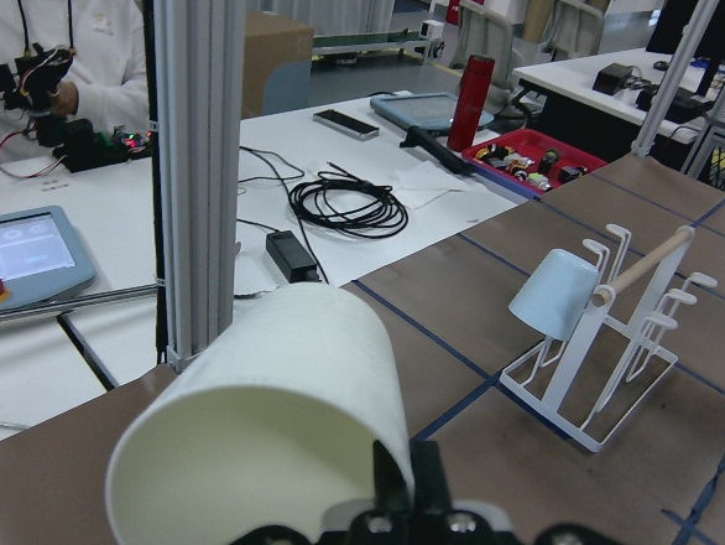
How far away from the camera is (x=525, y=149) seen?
1.440 meters

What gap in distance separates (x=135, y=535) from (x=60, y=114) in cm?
109.1

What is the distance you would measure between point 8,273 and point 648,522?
816 millimetres

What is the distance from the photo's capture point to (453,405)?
637mm

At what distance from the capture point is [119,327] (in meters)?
0.762

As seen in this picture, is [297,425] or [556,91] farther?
[556,91]

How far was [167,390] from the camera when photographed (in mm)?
153

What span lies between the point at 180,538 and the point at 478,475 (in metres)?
0.452

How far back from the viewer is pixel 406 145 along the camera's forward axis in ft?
4.575

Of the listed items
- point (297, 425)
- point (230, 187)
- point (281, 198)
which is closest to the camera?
point (297, 425)

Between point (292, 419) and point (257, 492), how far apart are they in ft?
0.090

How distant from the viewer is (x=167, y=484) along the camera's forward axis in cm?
16.7

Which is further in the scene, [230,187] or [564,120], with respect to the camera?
[564,120]

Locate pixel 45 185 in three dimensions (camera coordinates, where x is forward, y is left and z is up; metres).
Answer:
(1.019, 0.561, 0.154)

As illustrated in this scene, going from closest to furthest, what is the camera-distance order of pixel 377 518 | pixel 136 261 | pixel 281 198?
1. pixel 377 518
2. pixel 136 261
3. pixel 281 198

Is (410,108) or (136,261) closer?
(136,261)

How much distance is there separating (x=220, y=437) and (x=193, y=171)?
1.110 ft

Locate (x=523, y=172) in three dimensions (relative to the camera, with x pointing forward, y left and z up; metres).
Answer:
(1.300, -0.367, 0.227)

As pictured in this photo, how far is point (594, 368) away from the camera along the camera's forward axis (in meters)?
0.722

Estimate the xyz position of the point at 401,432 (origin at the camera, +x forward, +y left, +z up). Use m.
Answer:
(0.148, -0.010, -0.041)

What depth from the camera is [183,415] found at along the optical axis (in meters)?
0.178

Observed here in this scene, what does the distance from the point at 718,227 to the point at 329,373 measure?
3.981ft

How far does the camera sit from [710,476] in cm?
60.9
